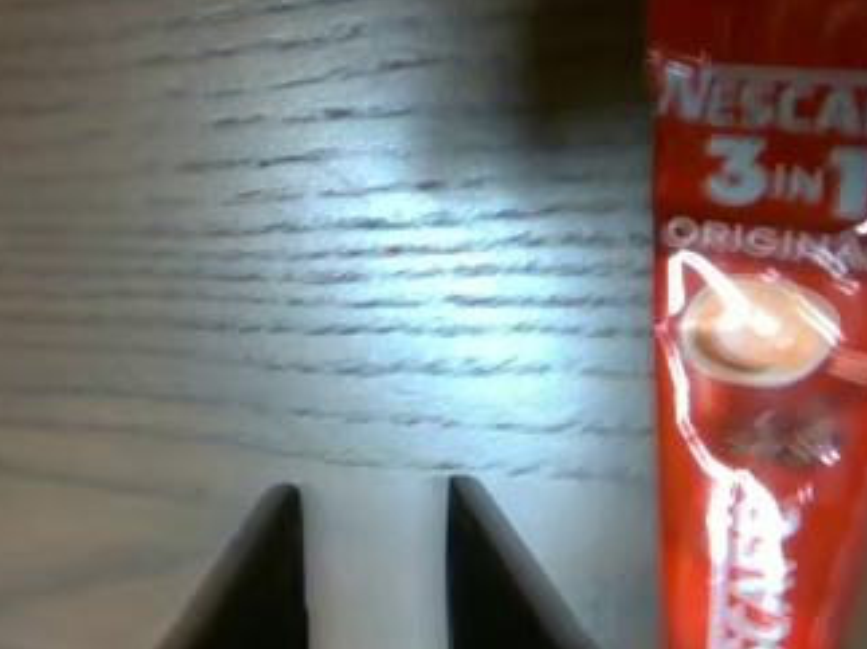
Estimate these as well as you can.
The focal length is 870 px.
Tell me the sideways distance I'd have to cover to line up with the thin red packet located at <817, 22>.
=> Approximately 4.3 centimetres right.
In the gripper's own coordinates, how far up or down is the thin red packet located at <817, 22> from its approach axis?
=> It's 5.6 centimetres up.
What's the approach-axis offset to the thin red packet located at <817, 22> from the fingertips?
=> Close to 1.1 centimetres.
